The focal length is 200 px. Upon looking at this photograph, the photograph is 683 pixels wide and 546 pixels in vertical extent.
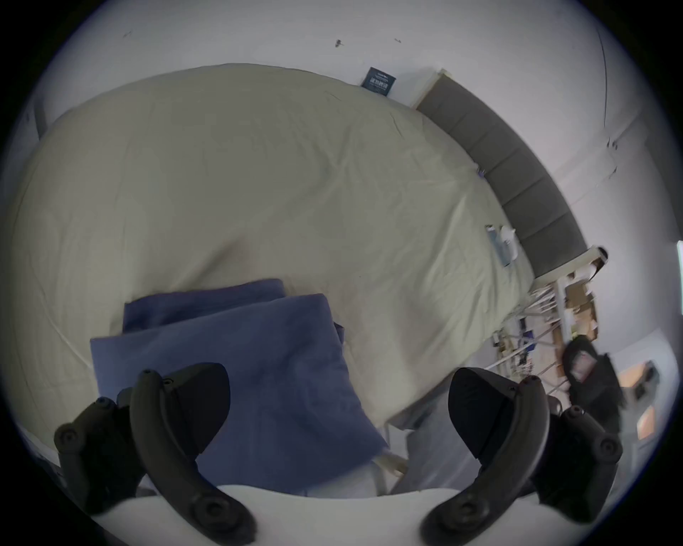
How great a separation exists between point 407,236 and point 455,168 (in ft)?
1.599

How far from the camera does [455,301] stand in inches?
12.18

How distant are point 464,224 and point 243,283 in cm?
49.1

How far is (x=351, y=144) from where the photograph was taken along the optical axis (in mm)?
352

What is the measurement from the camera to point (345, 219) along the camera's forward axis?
26.4cm

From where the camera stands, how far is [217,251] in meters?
0.175

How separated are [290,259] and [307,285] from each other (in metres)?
0.033

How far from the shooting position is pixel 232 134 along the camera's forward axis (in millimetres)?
238

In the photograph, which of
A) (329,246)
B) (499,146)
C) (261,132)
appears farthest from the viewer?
(499,146)

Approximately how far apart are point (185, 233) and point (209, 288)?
0.068m

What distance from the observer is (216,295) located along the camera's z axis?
6.13 inches

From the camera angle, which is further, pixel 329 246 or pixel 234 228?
pixel 329 246

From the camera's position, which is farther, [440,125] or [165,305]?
[440,125]

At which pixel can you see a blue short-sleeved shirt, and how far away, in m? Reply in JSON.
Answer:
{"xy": [243, 373], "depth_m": 0.131}

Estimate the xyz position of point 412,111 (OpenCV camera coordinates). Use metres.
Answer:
(0.357, -0.822, 0.759)

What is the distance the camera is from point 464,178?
0.560 meters

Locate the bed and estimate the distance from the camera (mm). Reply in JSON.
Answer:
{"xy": [258, 177], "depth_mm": 228}

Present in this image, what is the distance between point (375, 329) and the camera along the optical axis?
22.5 cm

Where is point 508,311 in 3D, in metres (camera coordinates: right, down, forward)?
(0.447, 0.101, 0.414)
